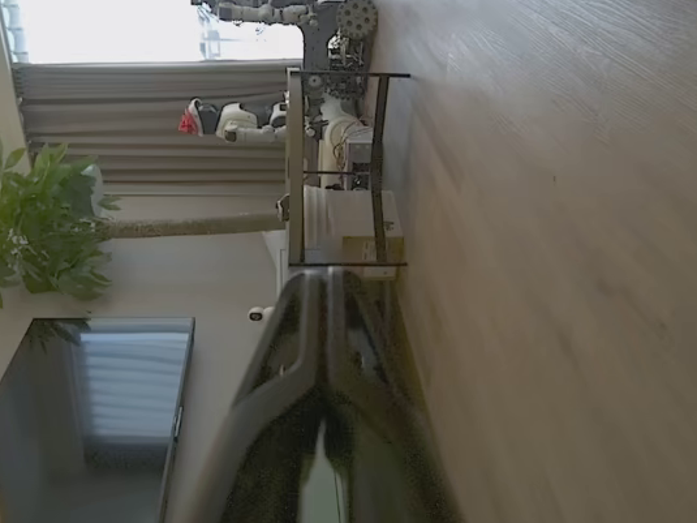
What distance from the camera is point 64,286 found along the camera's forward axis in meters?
3.544

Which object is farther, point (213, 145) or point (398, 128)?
point (213, 145)

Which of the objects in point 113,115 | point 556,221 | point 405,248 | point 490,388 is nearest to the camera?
point 556,221

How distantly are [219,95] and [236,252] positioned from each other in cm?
110.2

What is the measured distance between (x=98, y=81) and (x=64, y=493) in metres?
2.581

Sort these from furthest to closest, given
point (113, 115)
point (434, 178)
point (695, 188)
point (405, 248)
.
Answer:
1. point (113, 115)
2. point (405, 248)
3. point (434, 178)
4. point (695, 188)

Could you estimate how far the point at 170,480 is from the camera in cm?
241.1

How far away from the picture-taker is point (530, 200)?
53.08 inches

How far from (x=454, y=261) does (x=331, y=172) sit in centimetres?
119.1

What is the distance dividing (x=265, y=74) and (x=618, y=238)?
324.0 centimetres

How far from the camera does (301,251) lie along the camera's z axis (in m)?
2.488

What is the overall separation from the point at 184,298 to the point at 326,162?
0.991 metres

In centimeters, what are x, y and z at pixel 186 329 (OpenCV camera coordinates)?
(-75.0, 31.2, 303.3)

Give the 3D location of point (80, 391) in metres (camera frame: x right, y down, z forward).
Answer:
(-1.149, 0.555, 2.803)

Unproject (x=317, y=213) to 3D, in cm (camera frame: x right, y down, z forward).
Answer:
(-13.4, -20.3, 274.0)

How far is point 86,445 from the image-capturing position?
2.562 metres

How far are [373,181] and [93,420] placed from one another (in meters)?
1.492

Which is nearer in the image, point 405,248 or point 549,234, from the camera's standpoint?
point 549,234

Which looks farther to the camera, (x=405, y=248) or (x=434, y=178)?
(x=405, y=248)

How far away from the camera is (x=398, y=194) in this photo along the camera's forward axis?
9.236 ft

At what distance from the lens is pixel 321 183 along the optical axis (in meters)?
3.001

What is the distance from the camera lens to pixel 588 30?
1050 millimetres

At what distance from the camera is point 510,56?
1.420 meters
